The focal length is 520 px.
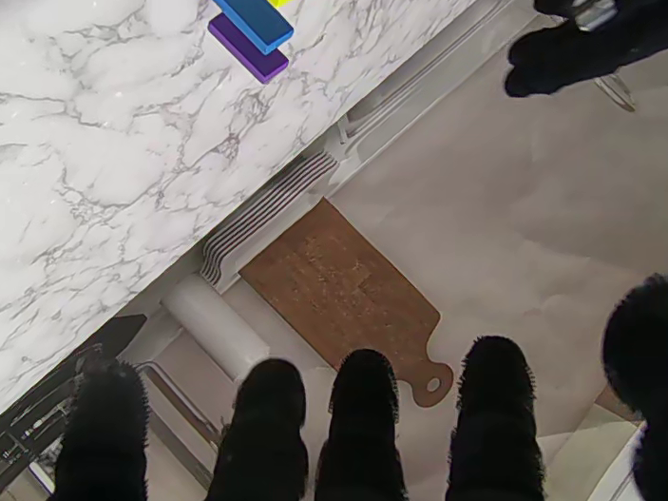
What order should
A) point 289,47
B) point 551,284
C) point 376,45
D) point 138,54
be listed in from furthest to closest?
1. point 551,284
2. point 376,45
3. point 289,47
4. point 138,54

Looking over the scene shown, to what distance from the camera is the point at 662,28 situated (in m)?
0.232

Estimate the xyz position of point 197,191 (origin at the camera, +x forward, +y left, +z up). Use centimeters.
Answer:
(49.6, 12.9, 5.6)

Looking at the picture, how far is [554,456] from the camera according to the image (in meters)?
0.693

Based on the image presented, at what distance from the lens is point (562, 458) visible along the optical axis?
69.3 cm

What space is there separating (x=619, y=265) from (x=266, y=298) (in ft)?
1.763

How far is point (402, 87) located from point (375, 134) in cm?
8.3

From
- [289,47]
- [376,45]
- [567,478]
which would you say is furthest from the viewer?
[567,478]

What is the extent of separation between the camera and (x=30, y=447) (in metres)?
0.628

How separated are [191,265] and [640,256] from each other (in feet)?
2.225

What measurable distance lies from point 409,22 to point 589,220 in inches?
16.87

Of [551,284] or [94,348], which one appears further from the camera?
[551,284]

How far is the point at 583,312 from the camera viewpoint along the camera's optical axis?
757 millimetres

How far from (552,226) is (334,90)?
0.414 m

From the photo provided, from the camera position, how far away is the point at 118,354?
68.2 centimetres

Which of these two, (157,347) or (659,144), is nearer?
(157,347)

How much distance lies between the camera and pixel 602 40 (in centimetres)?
25.0

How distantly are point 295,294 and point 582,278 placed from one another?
0.430 metres

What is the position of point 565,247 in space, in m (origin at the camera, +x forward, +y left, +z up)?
(0.777, -0.352, 0.004)

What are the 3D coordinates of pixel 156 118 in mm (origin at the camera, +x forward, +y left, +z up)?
(317, 107, 80)

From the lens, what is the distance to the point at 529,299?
2.465ft

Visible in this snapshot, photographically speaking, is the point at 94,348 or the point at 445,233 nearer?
the point at 94,348

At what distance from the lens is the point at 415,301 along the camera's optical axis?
2.426ft
